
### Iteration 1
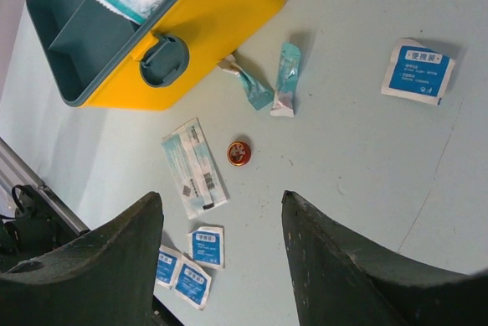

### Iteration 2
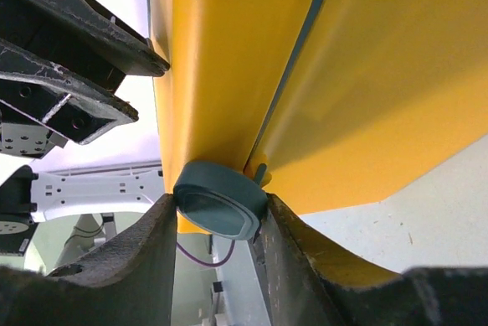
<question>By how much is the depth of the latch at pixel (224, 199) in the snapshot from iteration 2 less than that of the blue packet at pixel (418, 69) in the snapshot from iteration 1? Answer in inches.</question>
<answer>6.4 inches.</answer>
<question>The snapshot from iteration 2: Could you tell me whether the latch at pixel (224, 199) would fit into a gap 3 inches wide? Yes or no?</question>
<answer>Yes.</answer>
